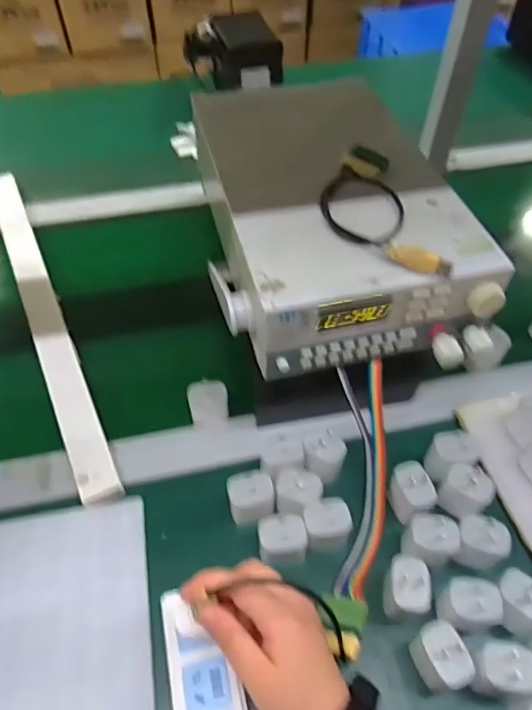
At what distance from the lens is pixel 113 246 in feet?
2.404

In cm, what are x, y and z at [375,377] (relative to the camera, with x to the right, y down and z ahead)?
(10.3, 2.1, 48.7)

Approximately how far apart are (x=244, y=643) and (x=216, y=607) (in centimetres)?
2.9

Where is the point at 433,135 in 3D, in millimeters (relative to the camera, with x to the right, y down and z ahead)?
(264, -348, 818)

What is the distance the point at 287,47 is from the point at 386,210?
1.972 m

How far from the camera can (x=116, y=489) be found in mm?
506

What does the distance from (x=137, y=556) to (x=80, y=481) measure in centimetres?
9.3

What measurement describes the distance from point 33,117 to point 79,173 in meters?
0.129

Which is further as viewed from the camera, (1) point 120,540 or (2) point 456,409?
(2) point 456,409

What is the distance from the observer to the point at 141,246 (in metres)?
0.739

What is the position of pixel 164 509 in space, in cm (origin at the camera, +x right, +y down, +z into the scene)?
(-9.9, 15.1, 50.6)

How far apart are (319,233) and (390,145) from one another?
0.144 m

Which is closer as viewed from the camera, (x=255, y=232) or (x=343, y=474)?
(x=255, y=232)

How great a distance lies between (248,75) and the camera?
900 millimetres

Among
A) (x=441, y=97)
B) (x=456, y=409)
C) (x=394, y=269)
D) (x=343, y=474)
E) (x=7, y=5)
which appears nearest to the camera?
(x=394, y=269)

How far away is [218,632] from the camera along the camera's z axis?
0.347m

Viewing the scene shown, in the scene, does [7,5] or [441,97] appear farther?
[7,5]

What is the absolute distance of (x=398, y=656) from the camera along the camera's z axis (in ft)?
1.415

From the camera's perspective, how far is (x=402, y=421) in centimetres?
61.2

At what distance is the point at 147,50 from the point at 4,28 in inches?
19.68

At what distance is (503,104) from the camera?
1.264 metres

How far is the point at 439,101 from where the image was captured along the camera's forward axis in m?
0.782

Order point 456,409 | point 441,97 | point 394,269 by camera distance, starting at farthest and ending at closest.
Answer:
point 441,97 > point 456,409 > point 394,269
